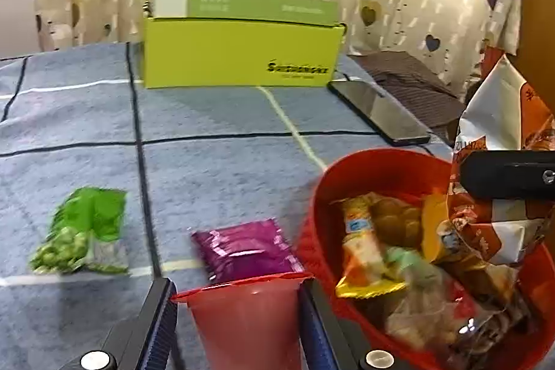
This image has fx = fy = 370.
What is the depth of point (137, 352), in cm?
7.7
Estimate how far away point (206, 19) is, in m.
0.415
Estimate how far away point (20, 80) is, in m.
0.444
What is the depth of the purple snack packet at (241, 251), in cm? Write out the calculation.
Physical size ≈ 5.6 cm
Edges: (203, 257), (288, 244)
Apparent size = √((288 - 203)² + (257 - 244)²) = 86 px
Depth = focal length × physical size / apparent size = 370 × 5.6 / 86 = 24.1 cm
